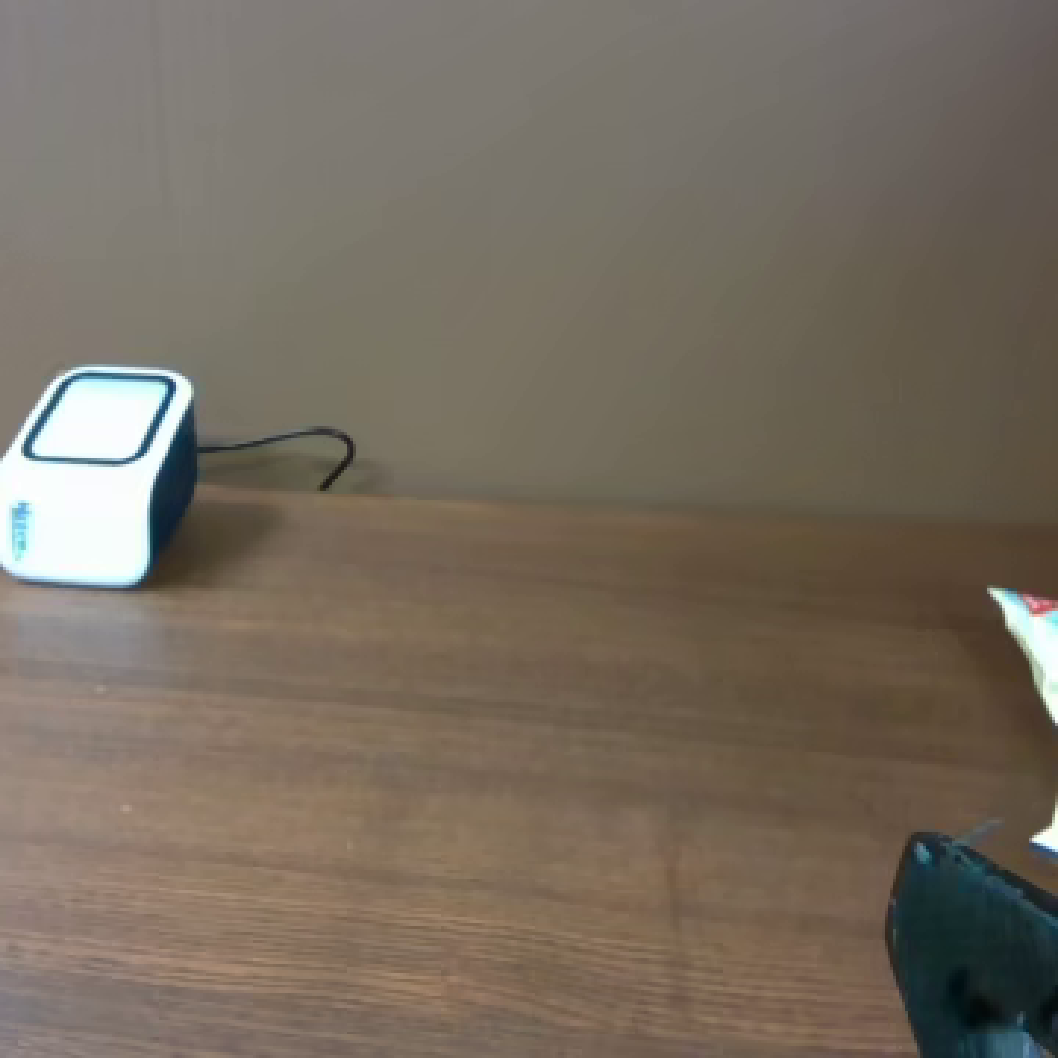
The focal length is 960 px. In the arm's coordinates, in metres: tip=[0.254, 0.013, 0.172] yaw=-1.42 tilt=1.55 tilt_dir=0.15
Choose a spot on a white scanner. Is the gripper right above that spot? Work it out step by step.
White scanner: pixel (98, 480)
Going straight down, the gripper lands: below the image
Offset right in the image: about -0.173 m
Offset up in the image: about 0.387 m
Image right, in the arm's axes = (cos(yaw), sin(yaw)) = (cos(-1.42), sin(-1.42)) = (0.150, -0.989)
Image up, in the arm's axes = (-sin(yaw), cos(yaw)) = (0.989, 0.150)
Move = offset right * image right + offset up * image up = -0.173 * (0.150, -0.989) + 0.387 * (0.989, 0.150) = (0.357, 0.229) m
Goal = tip + move = (0.254, 0.013) + (0.357, 0.229) = (0.611, 0.242) m
Distance to move = sqrt(0.357^2 + 0.229^2) = 0.424 m
Lined up (within 0.02 m)? 0.424 >= 0.02, so no
